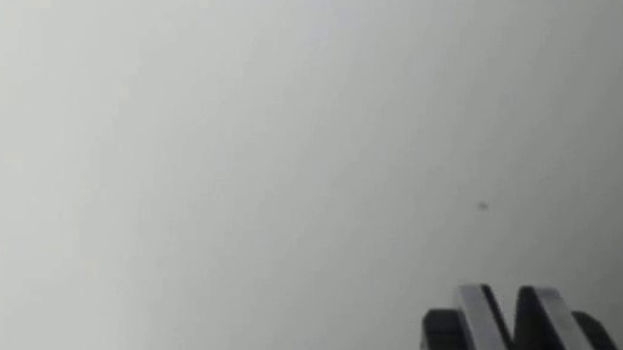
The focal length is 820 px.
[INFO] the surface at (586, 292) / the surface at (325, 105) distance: 11.6 cm.
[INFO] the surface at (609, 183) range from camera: 28.7 cm.
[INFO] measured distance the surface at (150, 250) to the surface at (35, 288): 4.8 cm.
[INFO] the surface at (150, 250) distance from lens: 30.5 cm.
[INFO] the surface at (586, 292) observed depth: 29.4 cm.
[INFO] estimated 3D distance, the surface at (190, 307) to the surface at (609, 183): 15.8 cm.
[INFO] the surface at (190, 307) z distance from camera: 30.7 cm.
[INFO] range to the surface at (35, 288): 31.1 cm.
